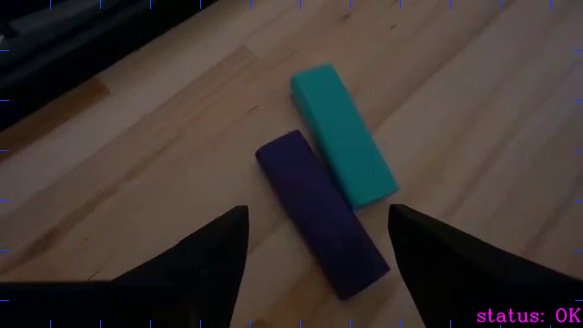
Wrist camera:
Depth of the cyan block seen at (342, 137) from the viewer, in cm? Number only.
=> 13.7
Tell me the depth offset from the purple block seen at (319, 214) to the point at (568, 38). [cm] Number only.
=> 6.0
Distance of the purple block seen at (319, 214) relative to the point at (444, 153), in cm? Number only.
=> 7.8
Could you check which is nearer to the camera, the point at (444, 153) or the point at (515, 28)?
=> point at (444, 153)
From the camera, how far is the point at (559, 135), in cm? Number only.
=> 15.9
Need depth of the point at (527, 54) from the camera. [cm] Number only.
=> 17.7
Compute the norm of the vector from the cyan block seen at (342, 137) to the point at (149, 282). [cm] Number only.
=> 10.2
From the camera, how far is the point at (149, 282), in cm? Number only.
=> 5.5
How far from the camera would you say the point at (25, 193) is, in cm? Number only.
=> 13.3
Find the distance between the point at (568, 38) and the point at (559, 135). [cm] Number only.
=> 7.2
